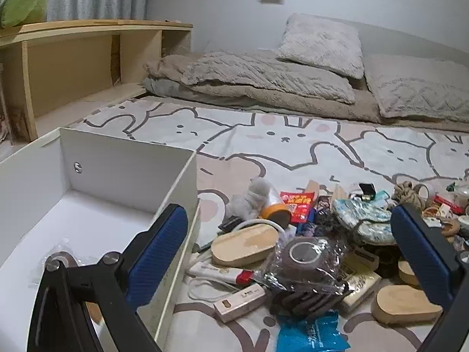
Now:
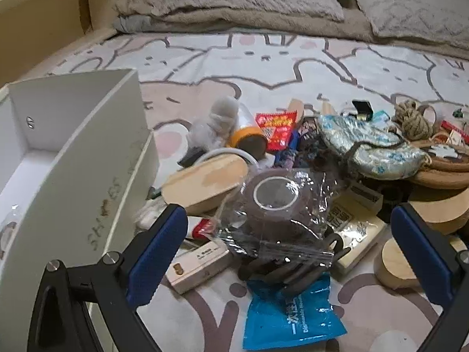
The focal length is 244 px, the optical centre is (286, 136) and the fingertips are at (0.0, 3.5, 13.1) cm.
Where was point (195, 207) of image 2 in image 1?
[238, 261]
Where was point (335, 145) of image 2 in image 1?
[345, 222]
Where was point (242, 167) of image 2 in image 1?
[274, 234]
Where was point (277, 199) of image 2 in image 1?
[306, 256]
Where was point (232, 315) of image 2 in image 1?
[264, 338]
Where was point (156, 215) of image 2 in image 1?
[201, 265]
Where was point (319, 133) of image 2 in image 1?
[333, 212]
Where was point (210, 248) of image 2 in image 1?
[251, 290]
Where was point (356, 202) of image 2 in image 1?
[358, 262]
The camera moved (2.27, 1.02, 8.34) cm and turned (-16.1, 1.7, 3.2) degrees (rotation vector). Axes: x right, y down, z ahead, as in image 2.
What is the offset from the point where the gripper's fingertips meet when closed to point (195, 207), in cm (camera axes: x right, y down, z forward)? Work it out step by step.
Match in image 1: (238, 261)
Lens distortion: large, but it has little effect on this depth
Without the rotation = (238, 261) rotated by (16.1, -1.7, -3.2) degrees = (240, 186)
Shift in x = 240 - 195 = 45 px
Pixels from centre = 240 - 286 = -46 px
Depth = (focal length · move right - pixels from centre · move ahead) / shift = (244 · 2.27 - (-46) · 8.34) / 45 = (553.88 - (-383.64)) / 45 = 937.52 / 45 = 20.8 cm
Right of the camera ≈ -8.4 cm
Down from the camera ≈ 6.5 cm
From the fingertips = (right, down, depth) - fingertips = (-8.4, 6.5, 20.8) - (0.0, 3.5, 13.1) = (-8.4, 3.0, 7.7) cm
Would closing now pinch that exact spot? no
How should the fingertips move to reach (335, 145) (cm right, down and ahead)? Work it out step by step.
Match in image 1: (345, 222)
Lens distortion: small
Without the rotation = (345, 222) rotated by (16.1, -1.7, -3.2) degrees = (337, 147)
Shift in x = 337 - 335 = 2 px, too small to triangulate
Estimated depth ≈ 18.5 cm
Right of the camera = (x - centre x) · depth / focal length = (335 - 286) · 18.5 / 244 = 3.7 cm
Down from the camera = (y - centre y) · depth / focal length = (145 - 136) · 18.5 / 244 = 0.7 cm
From the fingertips = (right, down, depth) - fingertips = (3.7, 0.7, 18.5) - (0.0, 3.5, 13.1) = (3.7, -2.8, 5.4) cm
Would closing now pinch that exact spot? no
